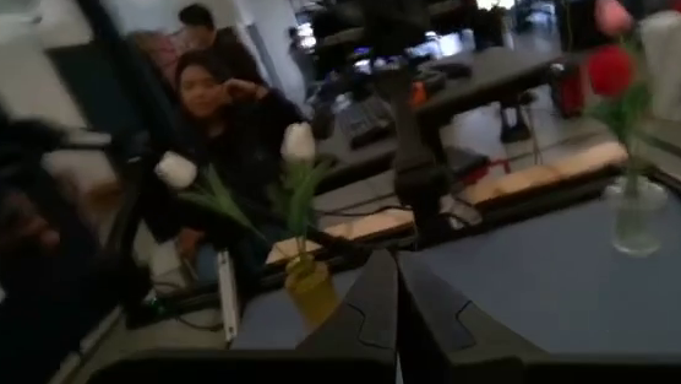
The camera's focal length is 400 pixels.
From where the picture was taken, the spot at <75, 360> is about two hundred twenty-eight centimetres away.
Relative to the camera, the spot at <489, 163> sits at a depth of two hundred thirteen centimetres.
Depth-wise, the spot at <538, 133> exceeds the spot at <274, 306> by two hundred eighteen centimetres.
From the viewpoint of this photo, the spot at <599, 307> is forty-six centimetres away.
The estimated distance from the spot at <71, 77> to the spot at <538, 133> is three hundred thirty-eight centimetres.
